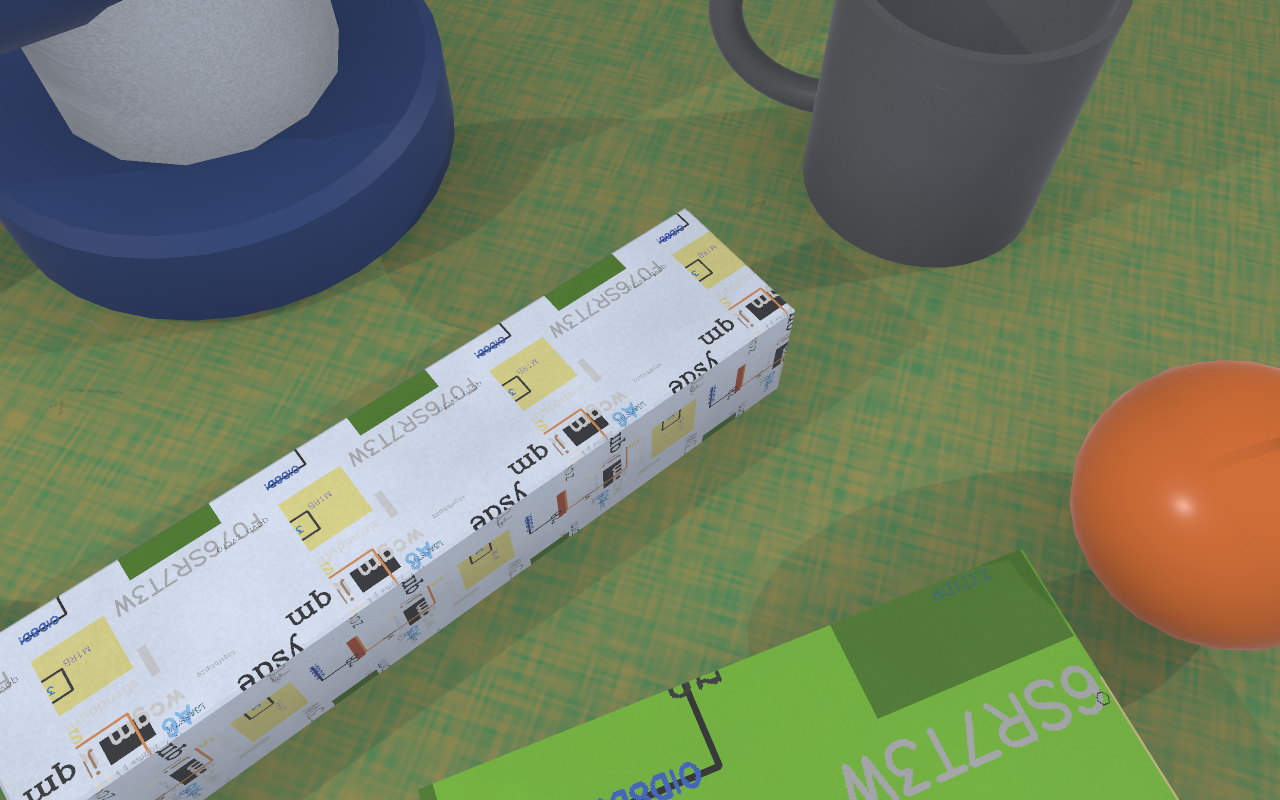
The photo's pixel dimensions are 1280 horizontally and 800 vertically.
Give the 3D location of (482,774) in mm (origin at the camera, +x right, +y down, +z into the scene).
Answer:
(-30, 72, 206)

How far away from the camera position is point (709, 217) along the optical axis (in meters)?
0.32

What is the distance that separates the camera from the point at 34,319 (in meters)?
0.30

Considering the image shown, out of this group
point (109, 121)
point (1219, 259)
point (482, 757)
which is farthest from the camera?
point (1219, 259)

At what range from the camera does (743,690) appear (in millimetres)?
215

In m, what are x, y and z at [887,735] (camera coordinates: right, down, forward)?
(0.048, 0.066, 0.211)

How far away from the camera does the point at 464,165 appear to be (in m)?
0.33

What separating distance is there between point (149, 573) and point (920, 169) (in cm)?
20.7

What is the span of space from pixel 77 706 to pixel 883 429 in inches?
7.71

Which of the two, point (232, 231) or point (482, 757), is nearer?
point (482, 757)

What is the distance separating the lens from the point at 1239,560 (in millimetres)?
213

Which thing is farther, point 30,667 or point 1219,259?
point 1219,259

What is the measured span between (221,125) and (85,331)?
0.07 m

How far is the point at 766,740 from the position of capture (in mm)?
210

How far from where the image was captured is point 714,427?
279mm

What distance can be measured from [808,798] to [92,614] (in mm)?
147

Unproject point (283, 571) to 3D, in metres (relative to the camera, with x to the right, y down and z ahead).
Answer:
(-0.074, 0.035, 0.223)

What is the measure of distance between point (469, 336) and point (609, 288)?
0.181ft

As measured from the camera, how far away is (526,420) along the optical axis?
24.2cm

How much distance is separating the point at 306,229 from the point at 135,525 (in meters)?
0.09

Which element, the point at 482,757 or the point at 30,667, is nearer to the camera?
the point at 30,667

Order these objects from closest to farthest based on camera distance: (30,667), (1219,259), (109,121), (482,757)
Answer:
(30,667), (482,757), (109,121), (1219,259)

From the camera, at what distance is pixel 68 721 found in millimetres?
206
